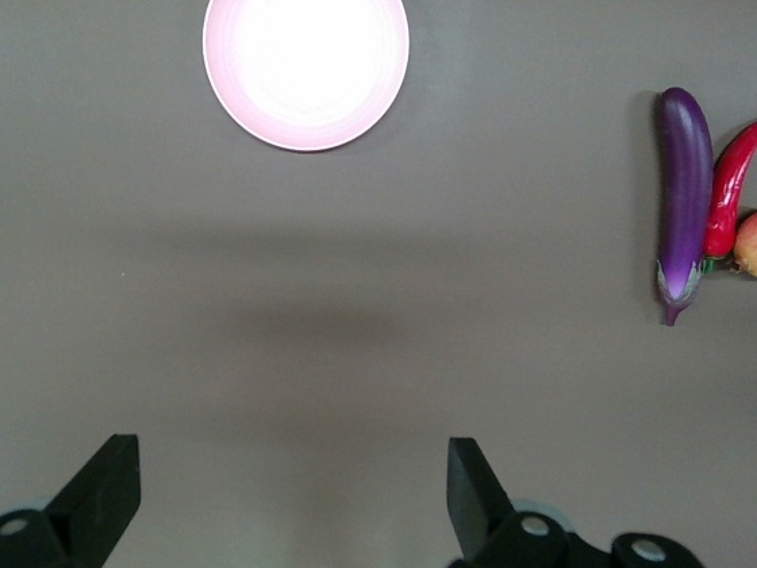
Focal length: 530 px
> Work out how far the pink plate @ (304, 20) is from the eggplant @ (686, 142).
39.0 centimetres.
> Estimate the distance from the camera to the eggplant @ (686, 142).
50.6 centimetres.
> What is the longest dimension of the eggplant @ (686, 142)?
22.3 centimetres.
